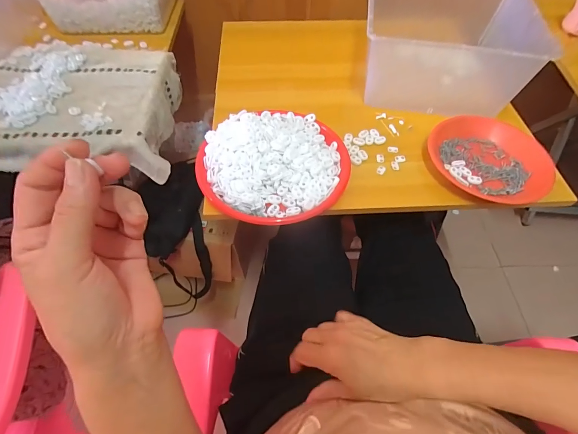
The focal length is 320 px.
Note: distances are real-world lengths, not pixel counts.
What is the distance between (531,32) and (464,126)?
0.21 m

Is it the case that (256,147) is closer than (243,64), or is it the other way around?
(256,147)

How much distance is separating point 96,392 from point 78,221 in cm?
9.8

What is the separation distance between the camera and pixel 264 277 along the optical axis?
61.5 cm

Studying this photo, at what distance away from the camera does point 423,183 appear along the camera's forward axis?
52.9 centimetres

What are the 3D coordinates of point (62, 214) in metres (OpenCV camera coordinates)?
(-0.118, -0.001, 0.166)

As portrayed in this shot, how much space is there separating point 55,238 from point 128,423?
12.5 cm

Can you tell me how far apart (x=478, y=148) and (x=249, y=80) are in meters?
0.47

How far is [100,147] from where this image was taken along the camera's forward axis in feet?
1.78

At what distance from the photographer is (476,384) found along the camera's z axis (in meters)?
0.28

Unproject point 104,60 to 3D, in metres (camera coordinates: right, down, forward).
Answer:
(-0.389, -0.331, 0.672)

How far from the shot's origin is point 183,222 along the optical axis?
2.470ft

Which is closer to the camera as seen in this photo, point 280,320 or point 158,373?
point 158,373

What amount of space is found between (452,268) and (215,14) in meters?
1.05

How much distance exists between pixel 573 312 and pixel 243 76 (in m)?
1.07

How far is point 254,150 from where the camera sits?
0.49m

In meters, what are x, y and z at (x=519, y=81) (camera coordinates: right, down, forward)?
(0.395, -0.231, 0.544)

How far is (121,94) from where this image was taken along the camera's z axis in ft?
2.02

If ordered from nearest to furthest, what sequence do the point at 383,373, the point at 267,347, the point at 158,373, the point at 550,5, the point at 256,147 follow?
the point at 158,373 → the point at 383,373 → the point at 256,147 → the point at 267,347 → the point at 550,5

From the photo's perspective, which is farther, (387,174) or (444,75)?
(444,75)

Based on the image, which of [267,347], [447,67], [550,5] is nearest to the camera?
[267,347]

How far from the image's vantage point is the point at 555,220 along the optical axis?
1.02m

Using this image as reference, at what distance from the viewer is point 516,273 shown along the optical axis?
3.152ft
